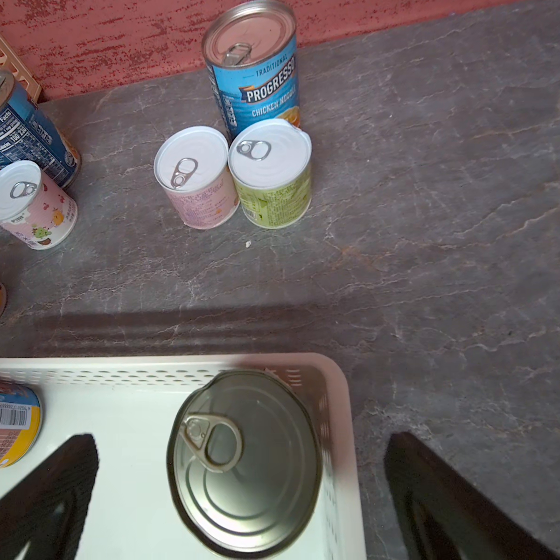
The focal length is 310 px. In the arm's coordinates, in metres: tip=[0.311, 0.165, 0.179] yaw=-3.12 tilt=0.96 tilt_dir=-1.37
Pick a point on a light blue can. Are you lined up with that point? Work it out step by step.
Light blue can: at (252, 36)
Going straight down, the gripper lands at: (268, 451)
Error right in the picture ≈ -0.002 m
Error up in the picture ≈ 0.306 m
Picture right, in the arm's axes = (cos(yaw), sin(yaw)) = (cos(-3.12), sin(-3.12)) = (-1.000, -0.022)
Picture up, in the arm's axes = (-sin(yaw), cos(yaw)) = (0.022, -1.000)
Move = error right × picture right + error up × picture up = -0.002 × (-1.000, -0.022) + 0.306 × (0.022, -1.000) = (0.009, -0.306) m
Target = tip + move = (0.311, 0.165) + (0.009, -0.306) = (0.320, -0.141) m
Distance to move = √(0.009² + (-0.306)²) = 0.306 m
Lined up (within 0.02 m)? 0.306 ≥ 0.02, so no
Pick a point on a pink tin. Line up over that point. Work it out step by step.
Pink tin: at (24, 203)
Going straight down, the gripper lands at: (268, 451)
Error right in the picture ≈ -0.257 m
Error up in the picture ≈ 0.213 m
Picture right, in the arm's axes = (cos(yaw), sin(yaw)) = (cos(-3.12), sin(-3.12)) = (-1.000, -0.022)
Picture up, in the arm's axes = (-sin(yaw), cos(yaw)) = (0.022, -1.000)
Move = error right × picture right + error up × picture up = -0.257 × (-1.000, -0.022) + 0.213 × (0.022, -1.000) = (0.262, -0.207) m
Target = tip + move = (0.311, 0.165) + (0.262, -0.207) = (0.573, -0.042) m
Distance to move = √(0.262² + (-0.207)²) = 0.334 m
Already lined up (within 0.02 m)? 0.334 ≥ 0.02, so no
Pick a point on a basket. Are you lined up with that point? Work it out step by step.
Basket: at (118, 399)
Going straight down, the gripper lands at: (268, 451)
Error right in the picture ≈ -0.150 m
Error up in the picture ≈ 0.035 m
Picture right, in the arm's axes = (cos(yaw), sin(yaw)) = (cos(-3.12), sin(-3.12)) = (-1.000, -0.022)
Picture up, in the arm's axes = (-sin(yaw), cos(yaw)) = (0.022, -1.000)
Move = error right × picture right + error up × picture up = -0.150 × (-1.000, -0.022) + 0.035 × (0.022, -1.000) = (0.151, -0.032) m
Target = tip + move = (0.311, 0.165) + (0.151, -0.032) = (0.462, 0.133) m
Distance to move = √(0.151² + (-0.032)²) = 0.154 m
Lined up (within 0.02 m)? 0.154 ≥ 0.02, so no
